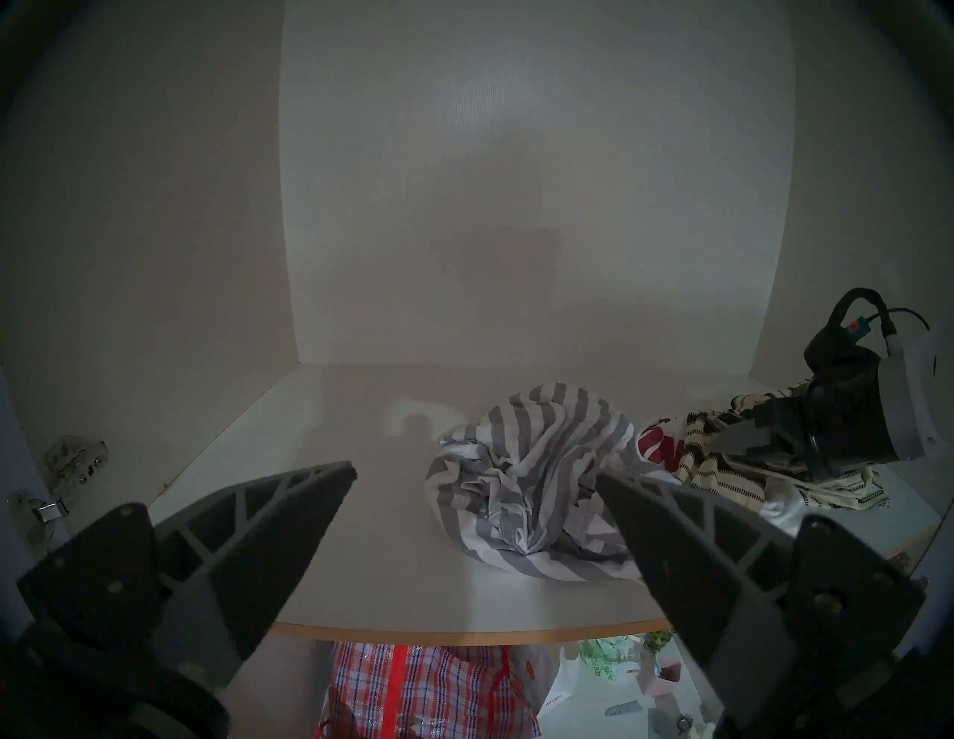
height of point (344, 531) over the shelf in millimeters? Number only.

0

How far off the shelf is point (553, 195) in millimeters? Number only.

321

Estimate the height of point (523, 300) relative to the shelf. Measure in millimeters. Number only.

136

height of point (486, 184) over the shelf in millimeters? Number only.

332

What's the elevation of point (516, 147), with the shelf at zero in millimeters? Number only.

395

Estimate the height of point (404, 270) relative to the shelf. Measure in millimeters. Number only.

182

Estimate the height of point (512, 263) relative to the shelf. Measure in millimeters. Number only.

203

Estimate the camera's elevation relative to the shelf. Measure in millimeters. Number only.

256

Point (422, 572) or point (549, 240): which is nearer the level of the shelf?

point (422, 572)

